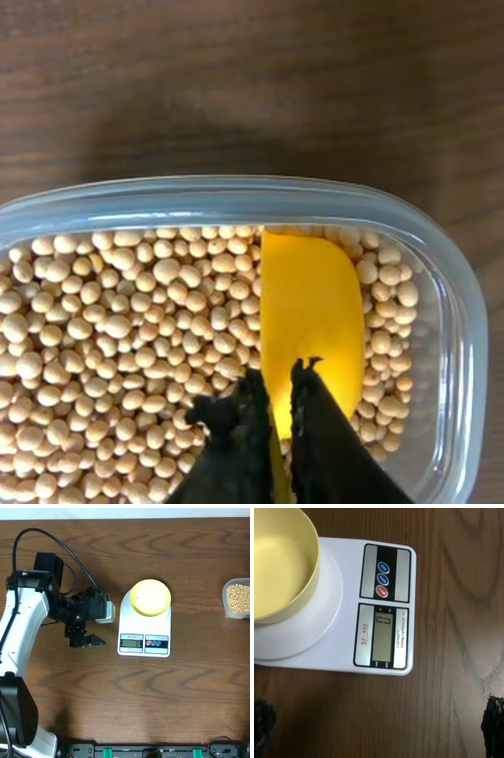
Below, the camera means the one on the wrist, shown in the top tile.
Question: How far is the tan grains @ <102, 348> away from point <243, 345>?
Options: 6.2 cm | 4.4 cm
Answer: 4.4 cm

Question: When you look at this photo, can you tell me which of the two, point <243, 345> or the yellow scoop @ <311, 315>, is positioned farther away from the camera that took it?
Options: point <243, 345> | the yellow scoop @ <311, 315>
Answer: point <243, 345>

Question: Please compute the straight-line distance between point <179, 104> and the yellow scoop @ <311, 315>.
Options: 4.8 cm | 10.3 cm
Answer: 10.3 cm

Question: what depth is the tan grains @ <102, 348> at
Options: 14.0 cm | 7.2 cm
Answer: 14.0 cm

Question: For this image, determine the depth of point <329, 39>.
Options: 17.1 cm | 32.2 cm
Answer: 17.1 cm

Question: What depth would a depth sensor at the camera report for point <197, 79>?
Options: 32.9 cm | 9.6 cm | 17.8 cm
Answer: 17.8 cm

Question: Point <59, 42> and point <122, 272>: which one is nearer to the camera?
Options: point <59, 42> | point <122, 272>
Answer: point <122, 272>

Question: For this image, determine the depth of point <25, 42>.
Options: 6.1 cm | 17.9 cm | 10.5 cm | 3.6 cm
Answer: 17.9 cm

